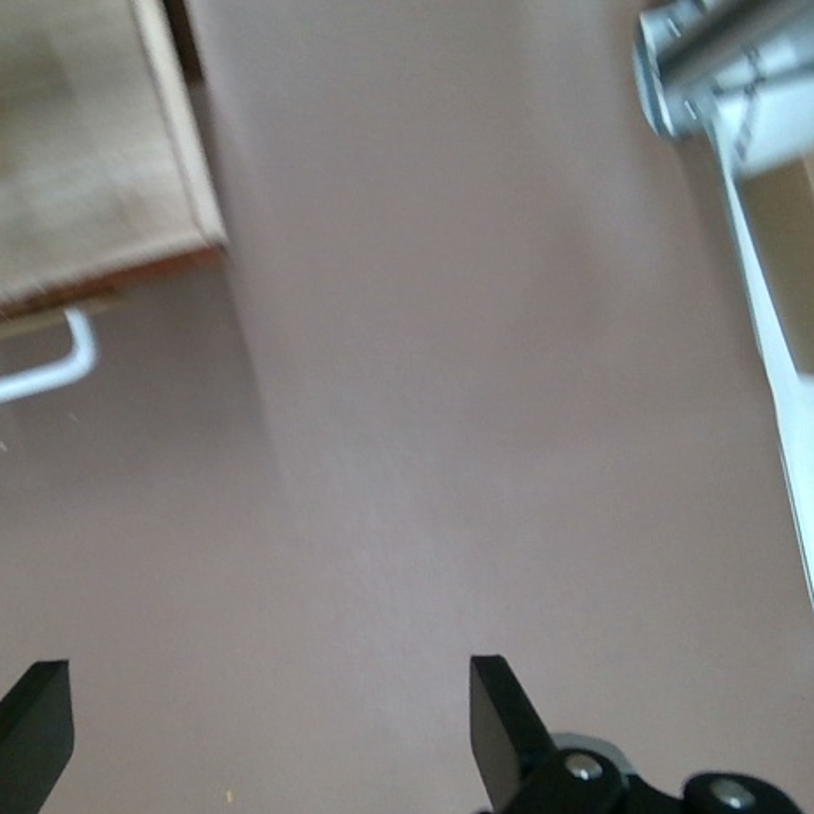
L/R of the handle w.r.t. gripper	Left
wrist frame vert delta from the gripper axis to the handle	Up 6 centimeters
